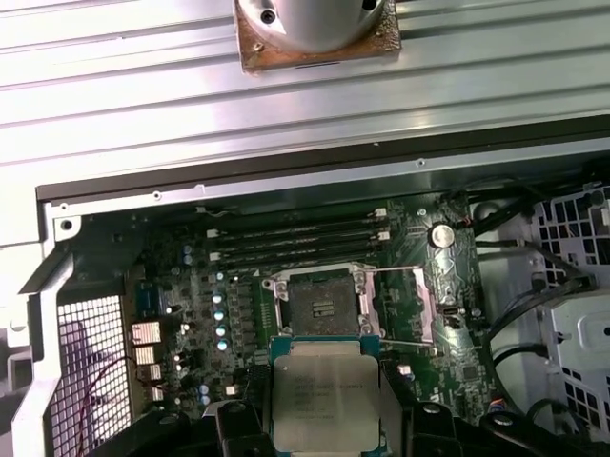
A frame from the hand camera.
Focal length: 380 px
Can you tell me whether the spot at [406, 411] or the motherboard at [191, 314] is closer to the camera?
=> spot at [406, 411]
Tell me the distance from the viewpoint to the spot at [77, 229]. In centimetres, please.
=> 19.8
Less than 90 centimetres between the lens and the spot at [163, 52]? Yes or no?
=> Yes
Give me the depth of the spot at [267, 97]. In centimetres, please.
=> 37.2
Depth of the spot at [518, 247] from the viewer? In centimetres, please.
=> 35.2
What's the distance to the spot at [433, 244] from the camera position? In centimetres, please.
=> 33.6
